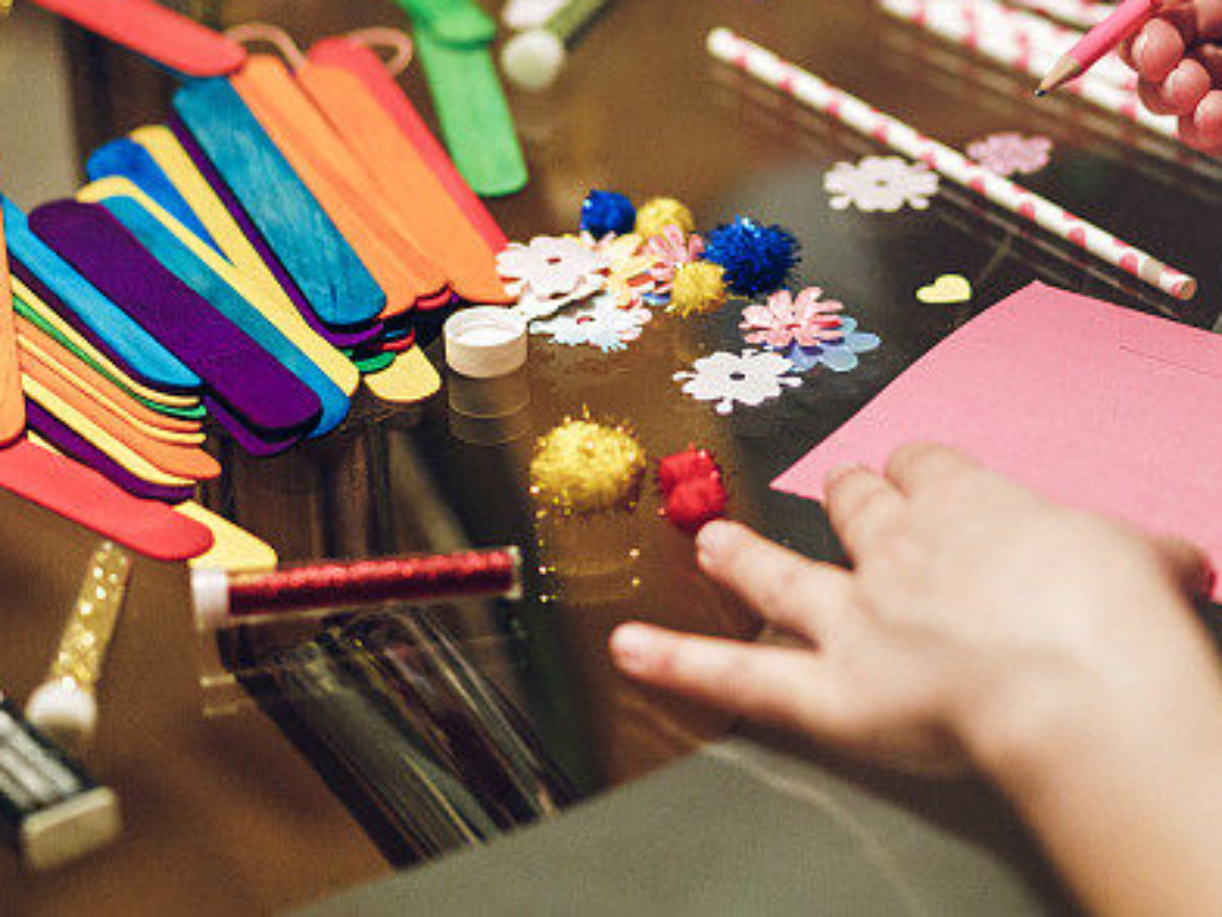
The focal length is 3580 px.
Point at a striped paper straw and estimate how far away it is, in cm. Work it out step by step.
Location: (946, 160)
Edges: (709, 35), (1189, 291)
Size in the image = √((1189 - 709)² + (291 - 35)²) = 544 px
Real size ≈ 18.0 cm
Distance from the camera = focal length × real size / size in the image = 3580 × 18.0 / 544 = 118.5 cm
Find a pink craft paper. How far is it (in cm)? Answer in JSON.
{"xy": [1173, 441], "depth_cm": 101.0}
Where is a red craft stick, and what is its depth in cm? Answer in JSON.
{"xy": [45, 481], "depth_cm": 99.8}
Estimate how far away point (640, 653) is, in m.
0.946
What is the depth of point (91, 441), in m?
1.012
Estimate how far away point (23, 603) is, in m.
0.964
